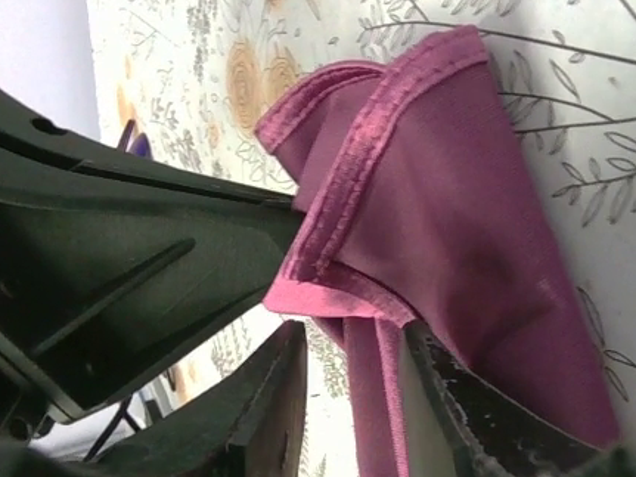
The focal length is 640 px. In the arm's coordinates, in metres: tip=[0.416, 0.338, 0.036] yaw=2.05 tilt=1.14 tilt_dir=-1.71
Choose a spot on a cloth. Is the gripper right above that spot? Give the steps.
Cloth: at (425, 244)
Spot straight below the gripper: (370, 326)
Error right in the picture ~ 0.019 m
Error up in the picture ~ 0.025 m
Picture right, in the arm's axes = (cos(yaw), sin(yaw)) = (cos(2.05), sin(2.05)) = (-0.461, 0.887)
Picture up, in the arm's axes = (-sin(yaw), cos(yaw)) = (-0.887, -0.461)
Move = error right * picture right + error up * picture up = 0.019 * (-0.461, 0.887) + 0.025 * (-0.887, -0.461) = (-0.031, 0.005) m
Target = tip + move = (0.416, 0.338) + (-0.031, 0.005) = (0.385, 0.343) m
Length of the move = sqrt((-0.031)**2 + 0.005**2) = 0.031 m
Lined up (within 0.02 m)? 0.031 >= 0.02, so no
